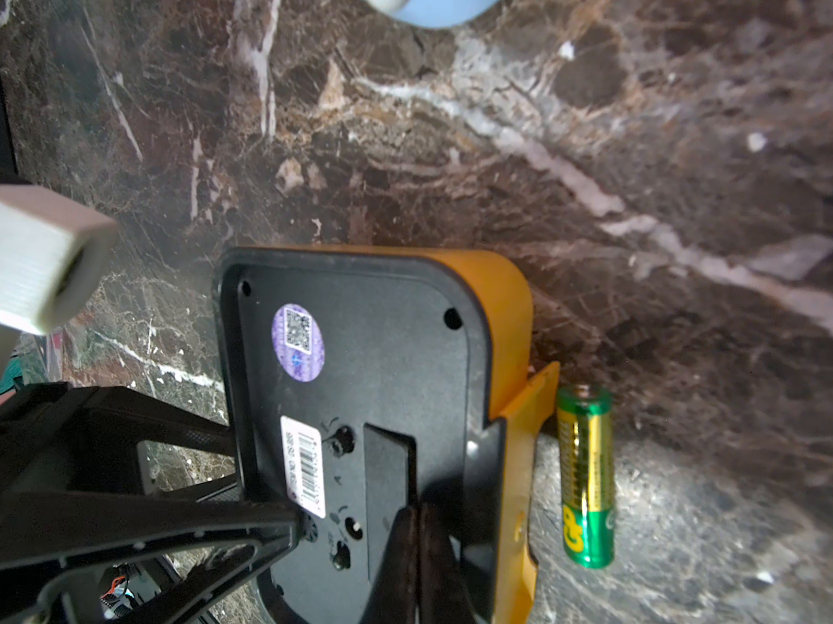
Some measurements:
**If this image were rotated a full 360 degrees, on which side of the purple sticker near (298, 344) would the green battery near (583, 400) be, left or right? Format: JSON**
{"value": "right"}

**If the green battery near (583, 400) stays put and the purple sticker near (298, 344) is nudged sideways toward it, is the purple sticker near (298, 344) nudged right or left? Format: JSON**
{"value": "right"}

